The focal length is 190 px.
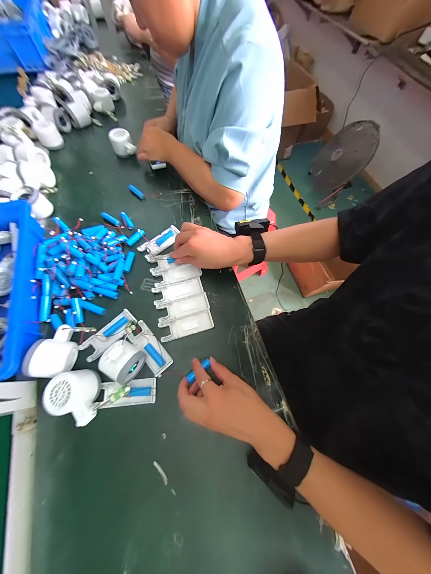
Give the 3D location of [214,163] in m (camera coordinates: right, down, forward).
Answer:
(-0.002, -0.273, 0.423)

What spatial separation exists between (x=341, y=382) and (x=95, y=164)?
833 mm

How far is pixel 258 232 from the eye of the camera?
0.39 m

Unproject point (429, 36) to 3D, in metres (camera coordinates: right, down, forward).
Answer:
(1.132, -1.326, 1.010)

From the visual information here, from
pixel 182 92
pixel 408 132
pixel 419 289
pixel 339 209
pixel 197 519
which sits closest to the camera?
pixel 419 289

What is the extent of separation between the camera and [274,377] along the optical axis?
0.36m

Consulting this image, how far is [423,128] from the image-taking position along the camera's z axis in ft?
3.45

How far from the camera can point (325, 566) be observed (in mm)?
267

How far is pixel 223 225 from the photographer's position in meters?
0.67

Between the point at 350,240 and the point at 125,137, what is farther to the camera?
the point at 125,137

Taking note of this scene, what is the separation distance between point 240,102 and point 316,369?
508mm

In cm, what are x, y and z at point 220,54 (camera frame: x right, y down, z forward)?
(0.9, -41.9, 34.4)

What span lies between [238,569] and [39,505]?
29.1 centimetres

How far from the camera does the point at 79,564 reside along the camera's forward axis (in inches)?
9.99

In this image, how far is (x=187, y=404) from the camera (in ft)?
0.95

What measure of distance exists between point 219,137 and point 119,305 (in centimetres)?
39.6

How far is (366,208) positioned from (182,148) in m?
0.45

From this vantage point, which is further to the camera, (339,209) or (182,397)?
(339,209)

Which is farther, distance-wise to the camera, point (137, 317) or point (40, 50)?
point (40, 50)

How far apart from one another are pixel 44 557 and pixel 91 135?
0.99m

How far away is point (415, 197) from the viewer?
9.24 inches

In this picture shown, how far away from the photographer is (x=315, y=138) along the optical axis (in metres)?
2.02

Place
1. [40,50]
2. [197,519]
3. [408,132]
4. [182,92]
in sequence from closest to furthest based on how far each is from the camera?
[197,519]
[182,92]
[40,50]
[408,132]
